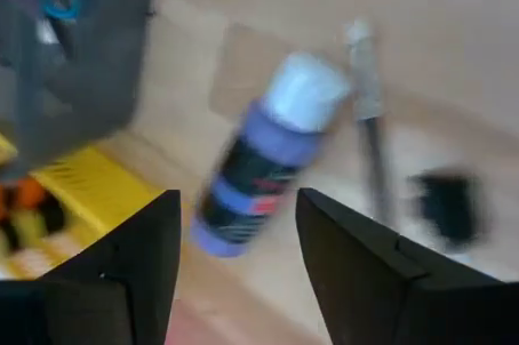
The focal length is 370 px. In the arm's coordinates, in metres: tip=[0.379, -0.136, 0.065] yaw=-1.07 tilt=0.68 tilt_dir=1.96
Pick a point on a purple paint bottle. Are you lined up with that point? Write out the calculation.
Purple paint bottle: pixel (274, 146)
Spot straight below the gripper: (338, 150)
Offset right in the picture ≈ -0.014 m
Offset up in the picture ≈ 0.006 m
Picture right, in the arm's axes = (cos(yaw), sin(yaw)) = (cos(-1.07), sin(-1.07)) = (0.480, -0.877)
Picture up, in the arm's axes = (-sin(yaw), cos(yaw)) = (0.877, 0.480)
Move = offset right * picture right + offset up * picture up = -0.014 * (0.480, -0.877) + 0.006 * (0.877, 0.480) = (-0.001, 0.015) m
Goal = tip + move = (0.379, -0.136) + (-0.001, 0.015) = (0.378, -0.121) m
Length of the move = sqrt((-0.001)^2 + 0.015^2) = 0.015 m
Lined up (within 0.02 m)? 0.015 < 0.02, so yes
